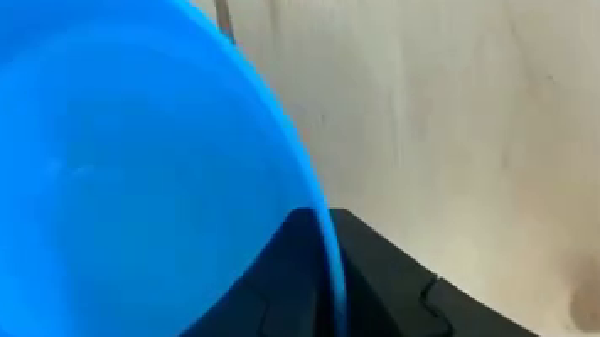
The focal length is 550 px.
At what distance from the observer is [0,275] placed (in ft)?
0.470

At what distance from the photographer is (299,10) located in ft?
0.452

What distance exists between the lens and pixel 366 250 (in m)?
0.087

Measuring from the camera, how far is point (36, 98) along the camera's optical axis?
0.437 ft

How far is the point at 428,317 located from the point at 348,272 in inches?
0.81

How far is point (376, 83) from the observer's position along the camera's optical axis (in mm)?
140

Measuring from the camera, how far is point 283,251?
8.5cm

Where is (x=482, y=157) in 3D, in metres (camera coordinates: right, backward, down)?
(0.046, -0.141, -0.003)

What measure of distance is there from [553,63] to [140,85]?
0.327 ft

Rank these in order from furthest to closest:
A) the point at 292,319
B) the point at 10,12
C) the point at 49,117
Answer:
the point at 49,117
the point at 10,12
the point at 292,319

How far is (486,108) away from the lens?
0.138m

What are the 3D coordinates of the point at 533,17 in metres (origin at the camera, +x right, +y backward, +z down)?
(0.056, -0.133, -0.036)

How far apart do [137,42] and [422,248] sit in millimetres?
89

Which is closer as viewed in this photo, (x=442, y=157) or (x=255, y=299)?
(x=255, y=299)

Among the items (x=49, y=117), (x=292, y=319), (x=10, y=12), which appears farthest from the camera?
(x=49, y=117)

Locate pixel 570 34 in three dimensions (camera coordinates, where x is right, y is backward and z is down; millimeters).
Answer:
(65, -133, -32)

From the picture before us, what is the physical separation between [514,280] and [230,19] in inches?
3.97

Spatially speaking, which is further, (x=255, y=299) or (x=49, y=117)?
(x=49, y=117)

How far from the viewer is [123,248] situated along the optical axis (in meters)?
0.143

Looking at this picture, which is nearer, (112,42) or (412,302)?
(412,302)

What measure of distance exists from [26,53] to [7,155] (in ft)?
0.095

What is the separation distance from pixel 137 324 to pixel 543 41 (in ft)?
0.409

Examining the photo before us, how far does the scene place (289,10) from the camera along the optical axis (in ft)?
0.453
